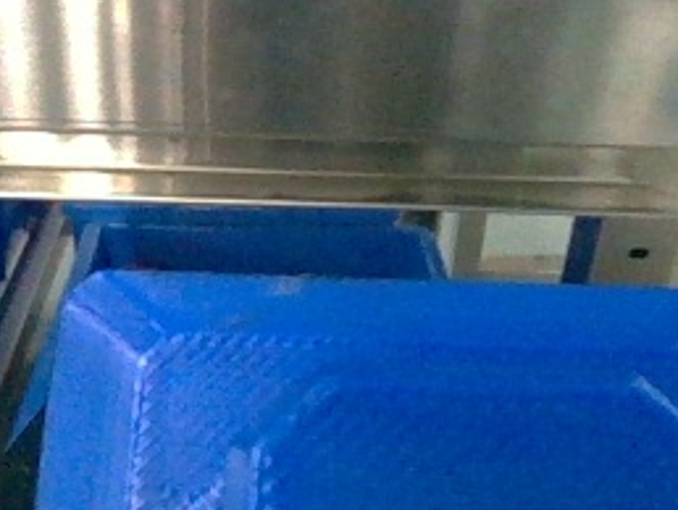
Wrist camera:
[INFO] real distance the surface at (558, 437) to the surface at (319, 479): 1.4cm.
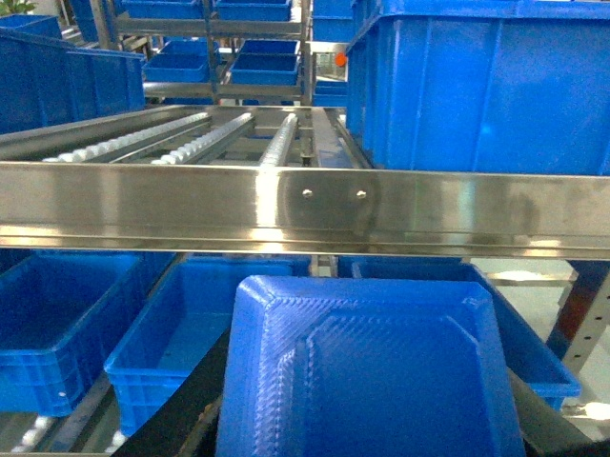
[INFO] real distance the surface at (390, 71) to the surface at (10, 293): 106.8cm.
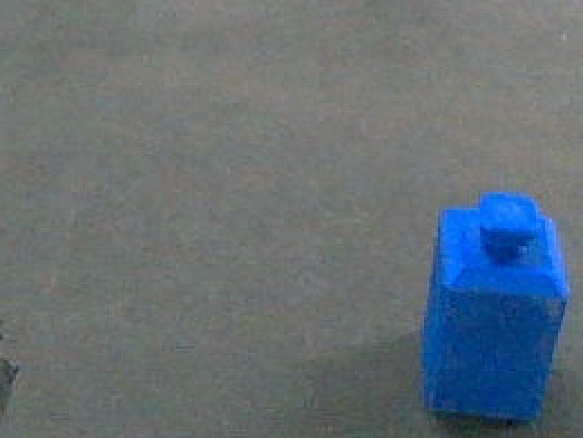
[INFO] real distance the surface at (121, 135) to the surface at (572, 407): 29.7cm.
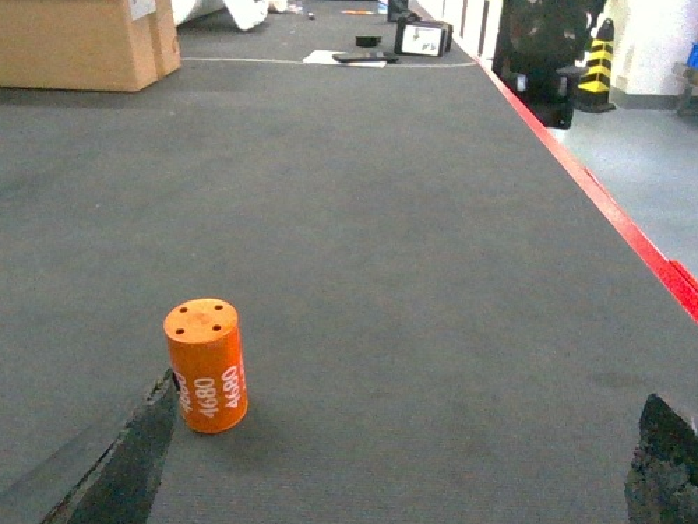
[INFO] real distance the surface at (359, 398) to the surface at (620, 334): 24.2cm.
